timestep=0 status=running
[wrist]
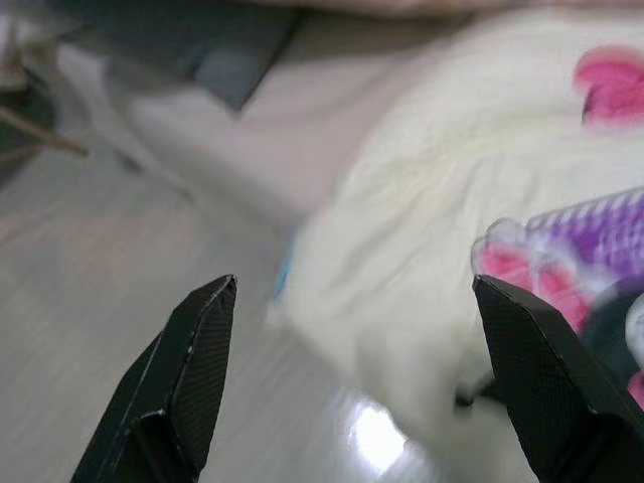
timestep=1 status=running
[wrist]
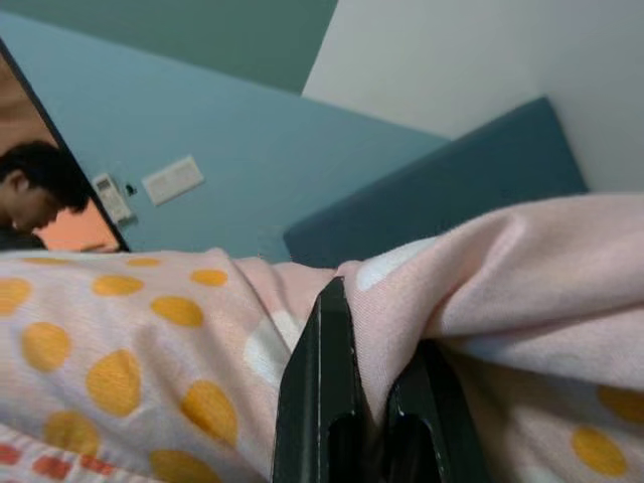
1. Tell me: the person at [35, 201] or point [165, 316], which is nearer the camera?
point [165, 316]
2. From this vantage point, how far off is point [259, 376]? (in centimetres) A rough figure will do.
approx. 10cm
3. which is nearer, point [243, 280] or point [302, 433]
point [302, 433]
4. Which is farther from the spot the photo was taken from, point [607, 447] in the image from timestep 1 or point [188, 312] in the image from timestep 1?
point [188, 312] in the image from timestep 1
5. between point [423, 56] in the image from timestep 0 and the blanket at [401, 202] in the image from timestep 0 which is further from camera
point [423, 56] in the image from timestep 0
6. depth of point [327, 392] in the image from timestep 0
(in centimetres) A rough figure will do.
approx. 73cm
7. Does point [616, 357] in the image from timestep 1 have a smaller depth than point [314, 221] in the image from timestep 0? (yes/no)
yes
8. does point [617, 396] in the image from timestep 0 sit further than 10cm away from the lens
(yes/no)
no
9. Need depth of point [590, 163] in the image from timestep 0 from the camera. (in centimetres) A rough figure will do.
approx. 30cm
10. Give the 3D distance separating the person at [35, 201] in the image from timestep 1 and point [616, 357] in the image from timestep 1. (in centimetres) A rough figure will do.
approx. 114cm
